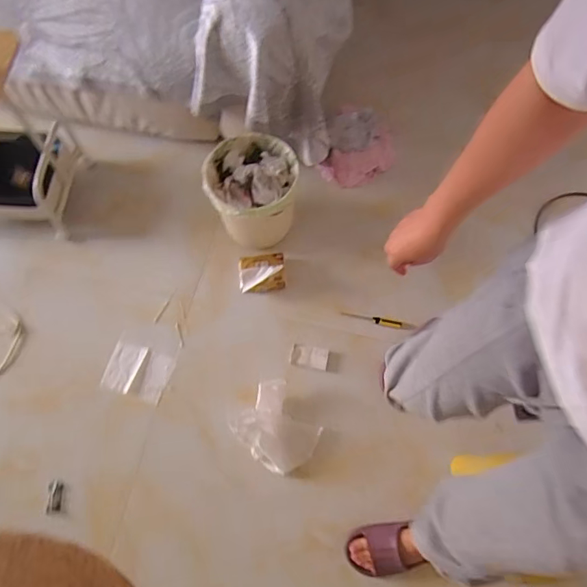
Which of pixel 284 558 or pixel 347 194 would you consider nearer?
pixel 284 558

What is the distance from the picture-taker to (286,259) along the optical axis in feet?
4.449

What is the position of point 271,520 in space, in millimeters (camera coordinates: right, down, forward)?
(-54, 564, 1153)

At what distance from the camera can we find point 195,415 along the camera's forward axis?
124.0 cm

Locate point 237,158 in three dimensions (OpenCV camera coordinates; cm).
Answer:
(-15.3, -36.9, 126.3)

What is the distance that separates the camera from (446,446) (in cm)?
117.7

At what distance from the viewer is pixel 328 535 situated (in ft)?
3.738

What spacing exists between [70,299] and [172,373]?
0.395m

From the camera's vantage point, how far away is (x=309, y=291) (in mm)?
1325

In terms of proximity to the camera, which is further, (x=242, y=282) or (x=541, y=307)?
(x=242, y=282)

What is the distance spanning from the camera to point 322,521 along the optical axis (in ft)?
3.785

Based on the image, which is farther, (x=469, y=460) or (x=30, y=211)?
(x=30, y=211)

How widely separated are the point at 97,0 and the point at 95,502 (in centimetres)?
132.8

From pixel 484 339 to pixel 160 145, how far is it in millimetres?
1268

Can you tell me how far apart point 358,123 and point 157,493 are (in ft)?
4.080

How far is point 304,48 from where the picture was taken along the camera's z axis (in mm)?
1149

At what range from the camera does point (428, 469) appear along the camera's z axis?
1170 mm

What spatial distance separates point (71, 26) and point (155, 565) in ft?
4.635

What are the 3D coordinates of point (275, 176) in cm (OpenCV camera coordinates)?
(-4.6, -29.8, 118.6)

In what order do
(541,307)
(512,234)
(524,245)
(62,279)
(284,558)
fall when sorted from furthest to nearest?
(62,279), (512,234), (284,558), (524,245), (541,307)

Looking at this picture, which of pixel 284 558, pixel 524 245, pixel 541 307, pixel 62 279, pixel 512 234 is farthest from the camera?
pixel 62 279

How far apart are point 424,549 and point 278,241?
88.3 centimetres

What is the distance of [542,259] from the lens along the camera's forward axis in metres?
0.507
